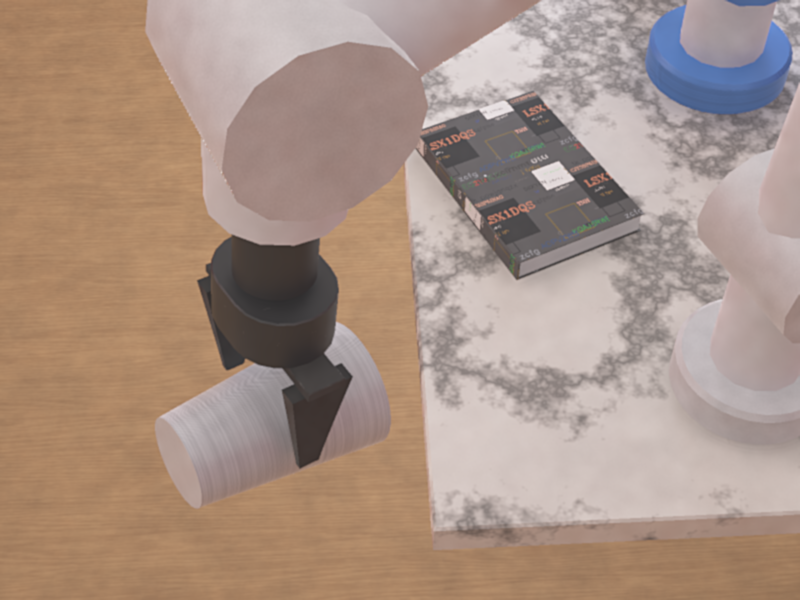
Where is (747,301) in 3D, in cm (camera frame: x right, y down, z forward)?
(23.1, 0.1, 81.1)

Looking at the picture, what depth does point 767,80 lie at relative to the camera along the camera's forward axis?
1088 mm

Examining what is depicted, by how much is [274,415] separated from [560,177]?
1.512 ft

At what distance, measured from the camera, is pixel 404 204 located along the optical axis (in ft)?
6.67

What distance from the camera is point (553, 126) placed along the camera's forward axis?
42.03 inches

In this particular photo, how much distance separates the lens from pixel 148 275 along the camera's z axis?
1930 millimetres

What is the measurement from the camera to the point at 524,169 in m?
1.03

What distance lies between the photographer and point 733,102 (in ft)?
3.59

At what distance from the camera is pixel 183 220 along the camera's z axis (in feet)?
6.59

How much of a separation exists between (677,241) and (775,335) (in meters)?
0.20

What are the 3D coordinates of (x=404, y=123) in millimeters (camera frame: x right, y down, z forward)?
(2, -71, 493)

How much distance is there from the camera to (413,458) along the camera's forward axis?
1.71 meters

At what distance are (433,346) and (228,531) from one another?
0.79m

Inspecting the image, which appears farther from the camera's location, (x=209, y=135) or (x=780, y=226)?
(x=780, y=226)

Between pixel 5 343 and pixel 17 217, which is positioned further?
pixel 17 217

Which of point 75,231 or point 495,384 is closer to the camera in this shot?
point 495,384

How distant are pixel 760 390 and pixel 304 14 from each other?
526 millimetres
